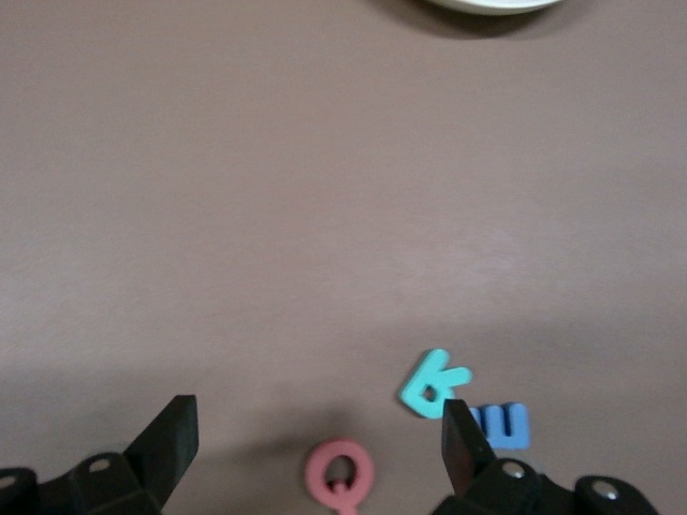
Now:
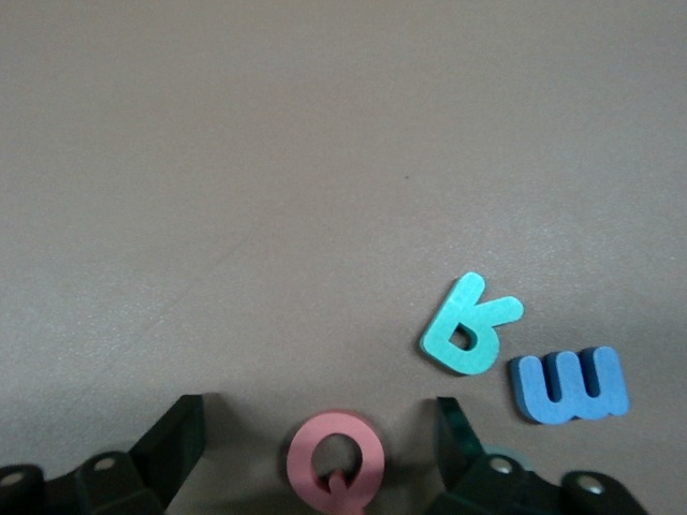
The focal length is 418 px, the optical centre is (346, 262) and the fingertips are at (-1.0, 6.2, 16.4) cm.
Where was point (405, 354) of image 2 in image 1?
[388, 402]
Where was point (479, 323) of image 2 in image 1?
[441, 384]
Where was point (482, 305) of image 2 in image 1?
[445, 371]
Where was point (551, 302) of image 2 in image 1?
[488, 372]
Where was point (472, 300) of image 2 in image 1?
[438, 368]
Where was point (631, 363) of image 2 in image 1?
[534, 415]
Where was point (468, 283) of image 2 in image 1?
[436, 356]
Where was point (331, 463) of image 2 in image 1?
[336, 475]
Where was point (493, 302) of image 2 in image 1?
[452, 370]
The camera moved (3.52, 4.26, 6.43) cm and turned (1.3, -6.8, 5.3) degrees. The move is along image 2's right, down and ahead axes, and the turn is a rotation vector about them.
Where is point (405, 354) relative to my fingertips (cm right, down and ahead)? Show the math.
In image 1: (388, 402)
Lens distortion: small
With the camera's turn undone = (388, 402) rotated by (-1.3, 6.8, -5.3) degrees = (453, 409)
Disparity in y = 409 - 354 = 55 px
Pixels from centre = 409 - 262 = 147 px
Depth = (focal length * move down - pixels from centre * move ahead) / disparity = (418 * 4.26 - 147 * 6.43) / 55 = (1780.68 - 945.21) / 55 = 835.47 / 55 = 15.2 cm
Right of the camera = (x - centre x) * depth / focal length = (405 - 346) * 15.2 / 418 = 2.1 cm
Down from the camera = (y - centre y) * depth / focal length = (354 - 262) * 15.2 / 418 = 3.3 cm
Offset = (right, down, depth) - fingertips = (2.1, 3.3, 15.2) - (-1.0, 6.2, 16.4) = (3.1, -2.9, -1.2) cm
Is that point where the fingertips would close? no
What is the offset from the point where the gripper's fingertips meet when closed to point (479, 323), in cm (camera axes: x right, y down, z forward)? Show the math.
In image 1: (441, 384)
Lens distortion: small
With the camera's turn undone = (441, 384) rotated by (-1.3, 6.8, -5.3) degrees = (508, 387)
Disparity in y = 387 - 323 = 64 px
Pixels from centre = 387 - 262 = 125 px
Depth = (focal length * move down - pixels from centre * move ahead) / disparity = (418 * 4.26 - 125 * 6.43) / 64 = (1780.68 - 803.75) / 64 = 976.93 / 64 = 15.3 cm
Right of the camera = (x - centre x) * depth / focal length = (479 - 346) * 15.3 / 418 = 4.9 cm
Down from the camera = (y - centre y) * depth / focal length = (323 - 262) * 15.3 / 418 = 2.2 cm
Offset = (right, down, depth) - fingertips = (4.9, 2.2, 15.3) - (-1.0, 6.2, 16.4) = (5.9, -4.0, -1.1) cm
Is that point where the fingertips would close? no
